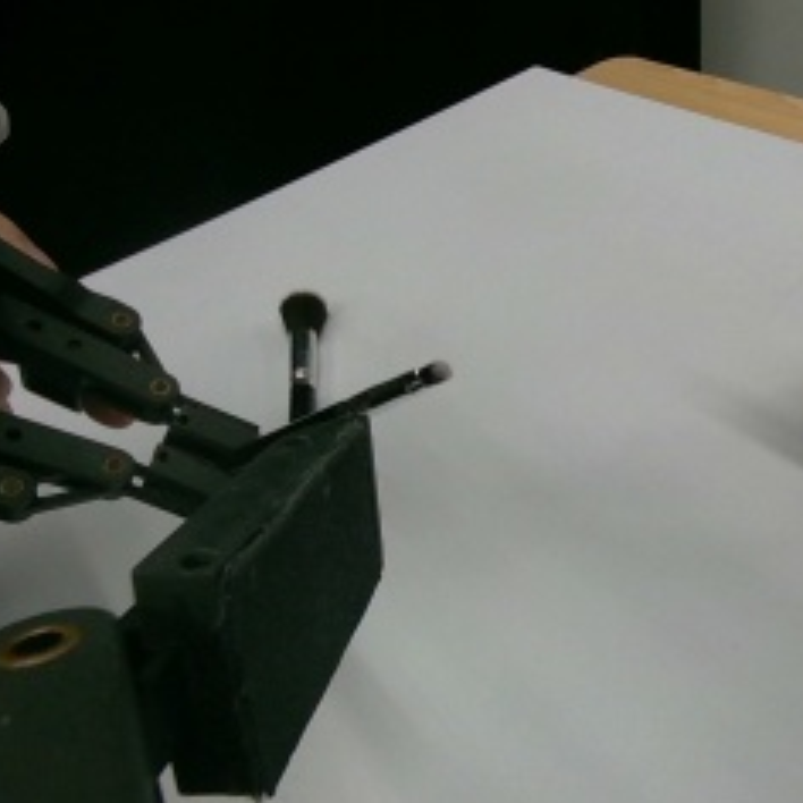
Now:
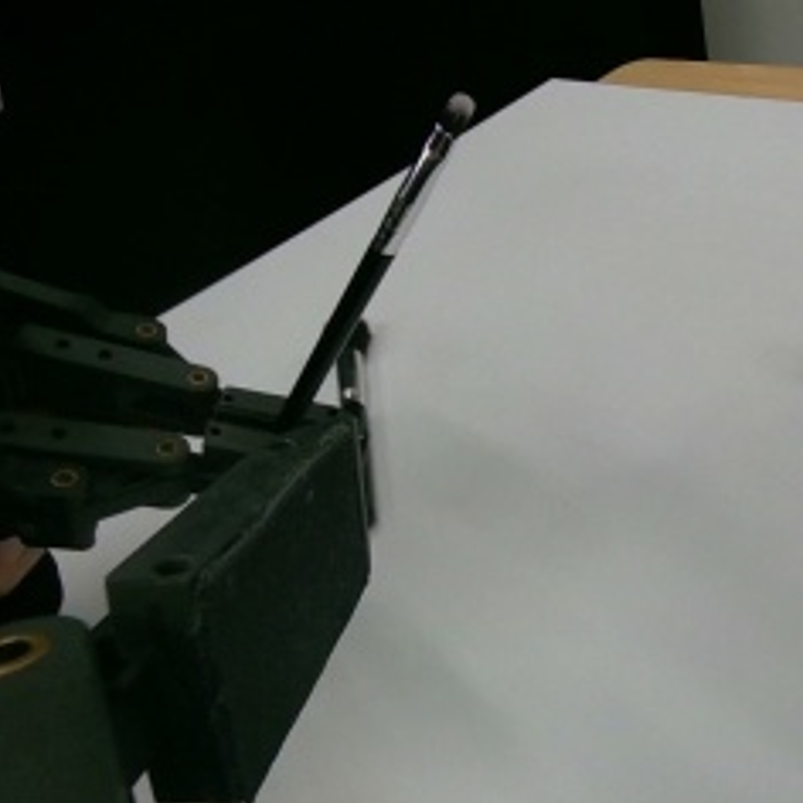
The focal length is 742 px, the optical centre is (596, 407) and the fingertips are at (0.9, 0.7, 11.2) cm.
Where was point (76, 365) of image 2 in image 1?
[44, 352]
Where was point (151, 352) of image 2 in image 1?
[120, 347]
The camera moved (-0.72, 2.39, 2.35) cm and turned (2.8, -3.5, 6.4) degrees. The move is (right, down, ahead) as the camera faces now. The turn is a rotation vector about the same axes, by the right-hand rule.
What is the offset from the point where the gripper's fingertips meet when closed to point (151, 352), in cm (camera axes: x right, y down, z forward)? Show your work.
Same point in image 1: (120, 347)
Lens distortion: small
Without the rotation = (120, 347) rotated by (-2.8, 3.5, -6.4) degrees = (180, 434)
Parallax in y = 434 - 352 = 82 px
Pixels from centre = 434 - 407 = 27 px
Depth = (focal length · move down - pixels from centre · move ahead) / parallax = (742 · 2.39 - 27 · 2.35) / 82 = (1773.38 - 63.45) / 82 = 1709.93 / 82 = 20.9 cm
Right of the camera ≈ -12.7 cm
Down from the camera ≈ -1.6 cm
From the fingertips = (right, down, depth) - fingertips = (-12.7, -1.6, 20.9) - (0.9, 0.7, 11.2) = (-13.6, -2.3, 9.7) cm
Would the fingertips close on that exact spot? no
